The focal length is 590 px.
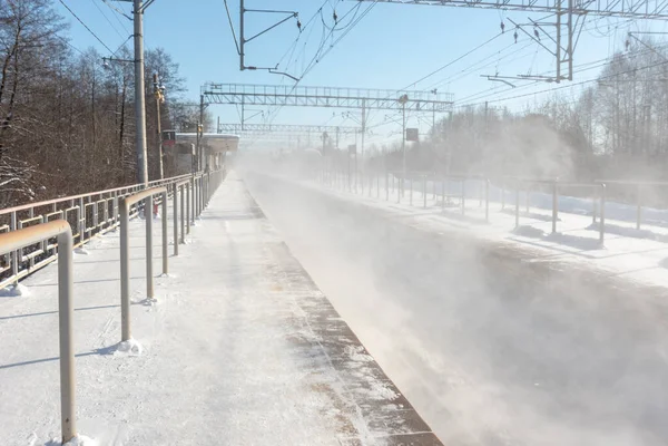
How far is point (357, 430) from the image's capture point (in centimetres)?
321

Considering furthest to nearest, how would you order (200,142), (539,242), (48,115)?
(200,142) > (48,115) > (539,242)

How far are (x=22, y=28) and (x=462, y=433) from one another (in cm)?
2194

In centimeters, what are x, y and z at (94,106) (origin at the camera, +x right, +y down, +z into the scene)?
(-1652, -801, 4059)

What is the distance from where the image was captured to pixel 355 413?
135 inches

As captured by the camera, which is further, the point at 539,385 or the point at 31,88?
the point at 31,88

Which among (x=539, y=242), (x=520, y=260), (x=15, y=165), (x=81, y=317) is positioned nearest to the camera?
(x=81, y=317)

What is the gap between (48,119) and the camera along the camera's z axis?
956 inches

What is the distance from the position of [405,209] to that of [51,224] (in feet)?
71.3

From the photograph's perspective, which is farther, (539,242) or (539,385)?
(539,242)

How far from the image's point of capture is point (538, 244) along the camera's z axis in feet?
40.9

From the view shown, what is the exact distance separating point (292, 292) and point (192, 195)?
9012mm

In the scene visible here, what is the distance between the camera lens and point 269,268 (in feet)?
28.1

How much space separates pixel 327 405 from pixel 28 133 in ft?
69.3

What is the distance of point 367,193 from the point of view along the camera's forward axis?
38469 mm

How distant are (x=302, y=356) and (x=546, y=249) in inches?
339

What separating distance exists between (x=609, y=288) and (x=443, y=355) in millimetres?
2795

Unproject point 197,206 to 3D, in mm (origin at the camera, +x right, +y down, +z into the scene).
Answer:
(-4033, -477, 17438)

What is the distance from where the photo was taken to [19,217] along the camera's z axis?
17.0 metres

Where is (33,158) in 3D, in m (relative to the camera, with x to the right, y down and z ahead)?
(-11.49, -2.45, 22.58)

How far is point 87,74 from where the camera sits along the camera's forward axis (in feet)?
138

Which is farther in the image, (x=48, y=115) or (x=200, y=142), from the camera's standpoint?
(x=200, y=142)

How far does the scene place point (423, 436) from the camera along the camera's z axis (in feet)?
10.3
